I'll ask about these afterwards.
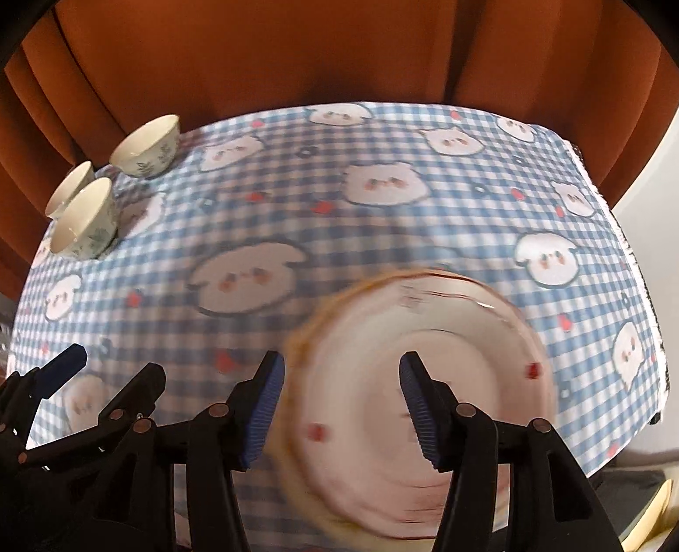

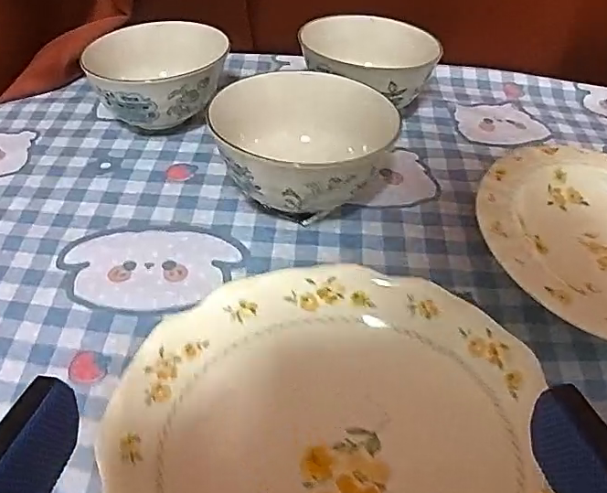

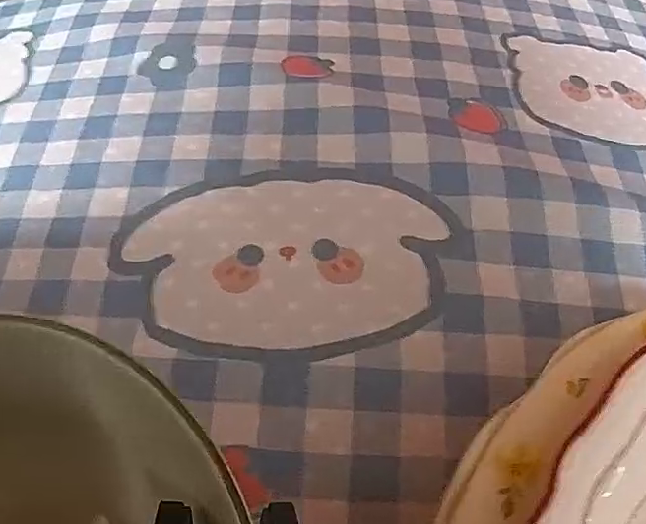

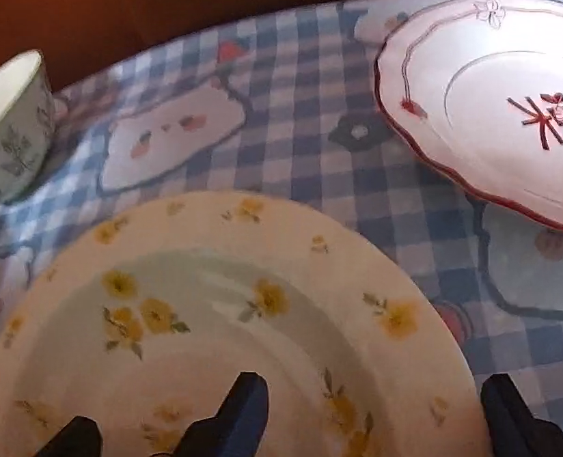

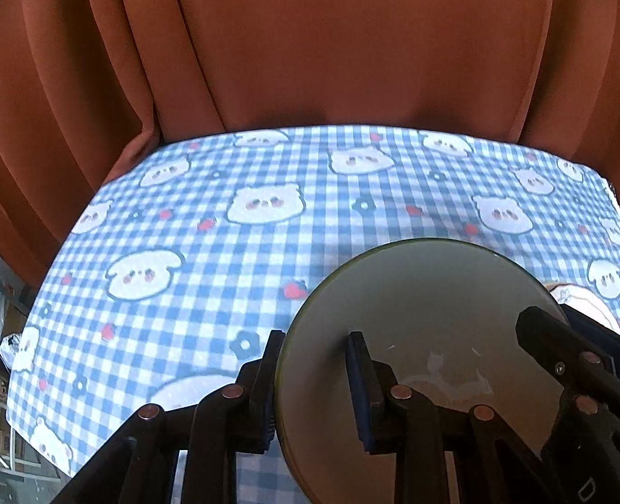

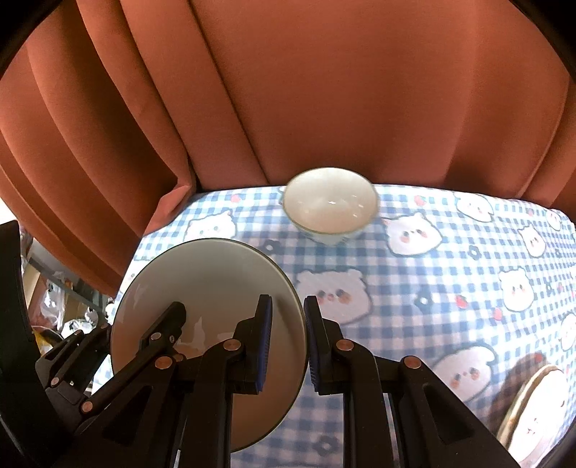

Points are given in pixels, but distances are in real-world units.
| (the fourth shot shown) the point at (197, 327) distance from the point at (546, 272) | 0.137 meters |
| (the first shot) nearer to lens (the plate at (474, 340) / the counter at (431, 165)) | the plate |
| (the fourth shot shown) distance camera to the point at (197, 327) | 0.154 meters |
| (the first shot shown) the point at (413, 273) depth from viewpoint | 0.184 meters |
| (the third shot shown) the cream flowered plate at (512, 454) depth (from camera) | 0.136 meters |
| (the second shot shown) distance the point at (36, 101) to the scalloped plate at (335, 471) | 0.452 meters |
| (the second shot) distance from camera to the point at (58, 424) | 0.102 meters |
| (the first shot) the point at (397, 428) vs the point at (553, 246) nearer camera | the point at (397, 428) |
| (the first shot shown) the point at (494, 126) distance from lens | 0.376 meters |
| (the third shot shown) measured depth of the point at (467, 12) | 0.303 meters |
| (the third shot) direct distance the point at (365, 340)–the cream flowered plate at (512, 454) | 0.072 meters |
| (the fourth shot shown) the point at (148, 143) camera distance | 0.250 meters |
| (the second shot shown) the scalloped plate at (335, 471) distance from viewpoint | 0.248 meters |
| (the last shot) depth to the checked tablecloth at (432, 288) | 0.248 meters |
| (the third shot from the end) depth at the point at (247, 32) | 0.285 meters |
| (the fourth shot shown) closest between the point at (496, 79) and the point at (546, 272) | the point at (546, 272) |
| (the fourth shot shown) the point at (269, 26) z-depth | 0.280 meters |
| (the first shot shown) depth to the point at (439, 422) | 0.065 meters |
